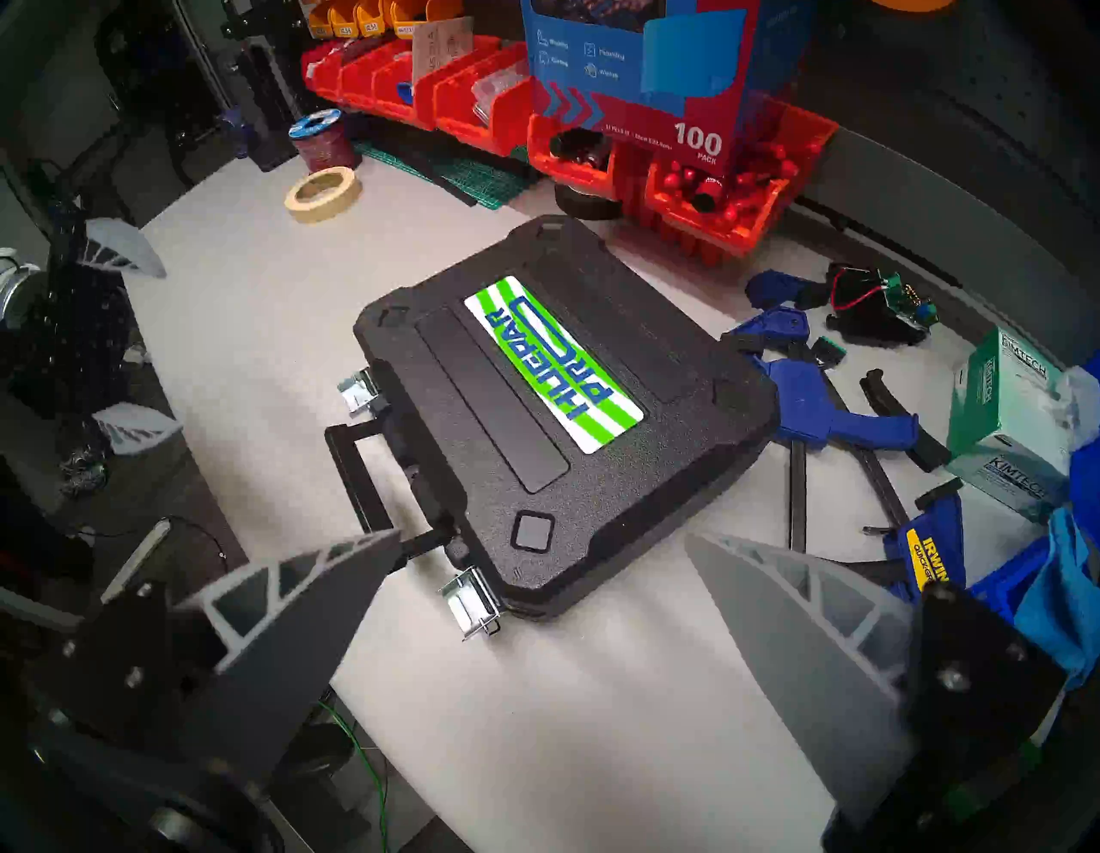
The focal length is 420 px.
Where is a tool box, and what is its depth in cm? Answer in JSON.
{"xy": [559, 415], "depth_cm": 25.2}
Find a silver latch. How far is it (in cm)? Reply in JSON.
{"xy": [467, 596], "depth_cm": 26.2}
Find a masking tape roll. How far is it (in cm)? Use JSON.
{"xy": [322, 194], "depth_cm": 61.3}
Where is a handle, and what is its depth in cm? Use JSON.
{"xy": [341, 437], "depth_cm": 29.6}
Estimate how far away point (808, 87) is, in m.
0.318
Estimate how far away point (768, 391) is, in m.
0.247
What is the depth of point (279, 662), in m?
0.063
